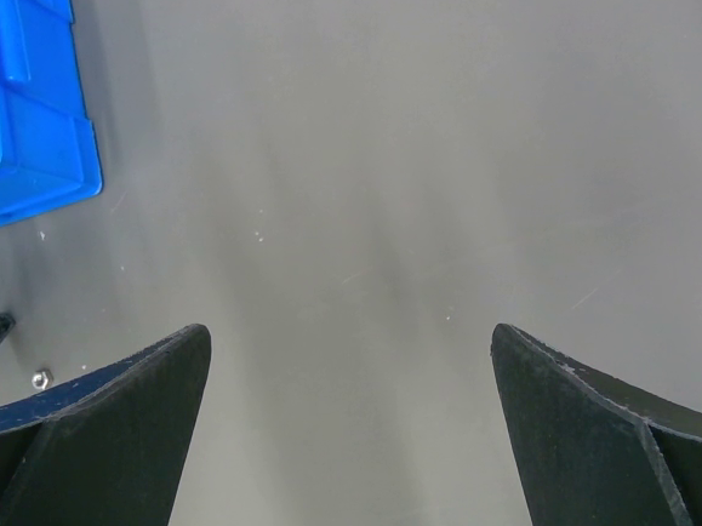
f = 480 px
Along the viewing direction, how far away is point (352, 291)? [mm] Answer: About 300 millimetres
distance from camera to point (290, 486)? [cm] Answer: About 30.5 centimetres
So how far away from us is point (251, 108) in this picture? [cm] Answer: About 32.5 centimetres
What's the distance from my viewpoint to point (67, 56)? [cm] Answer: About 35.3 centimetres
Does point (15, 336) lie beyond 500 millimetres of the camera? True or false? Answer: False
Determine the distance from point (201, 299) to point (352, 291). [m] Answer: About 0.107 metres
